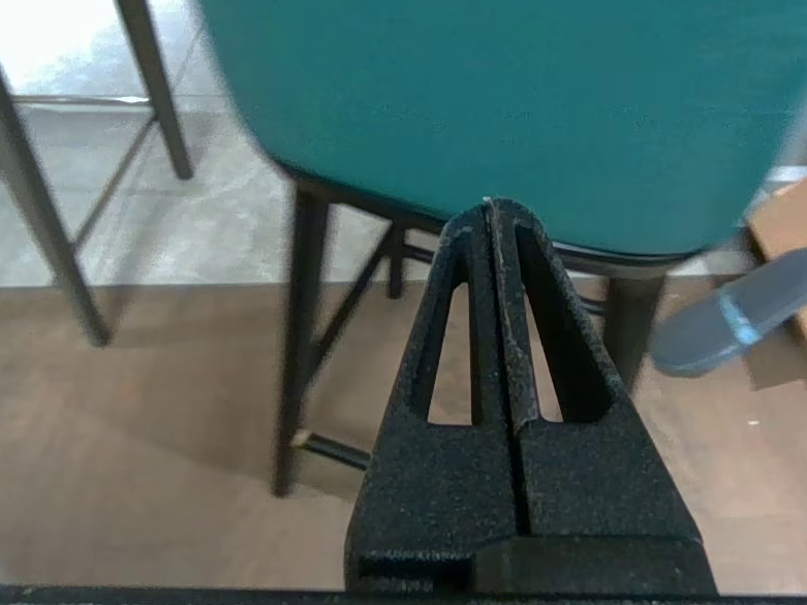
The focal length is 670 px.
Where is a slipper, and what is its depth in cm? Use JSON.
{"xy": [738, 311], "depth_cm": 95.2}
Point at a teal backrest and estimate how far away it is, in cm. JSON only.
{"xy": [516, 38], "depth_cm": 30.5}
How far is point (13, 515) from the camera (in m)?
0.808
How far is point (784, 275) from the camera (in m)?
0.940
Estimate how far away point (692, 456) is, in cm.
91.2
